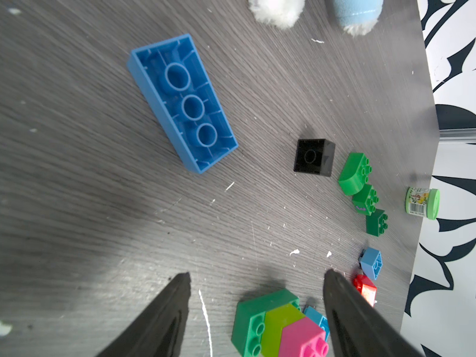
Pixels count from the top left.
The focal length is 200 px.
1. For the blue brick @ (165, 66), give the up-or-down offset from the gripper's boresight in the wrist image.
87 mm up
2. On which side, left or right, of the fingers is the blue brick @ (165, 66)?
Left
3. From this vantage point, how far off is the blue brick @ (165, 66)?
105 mm
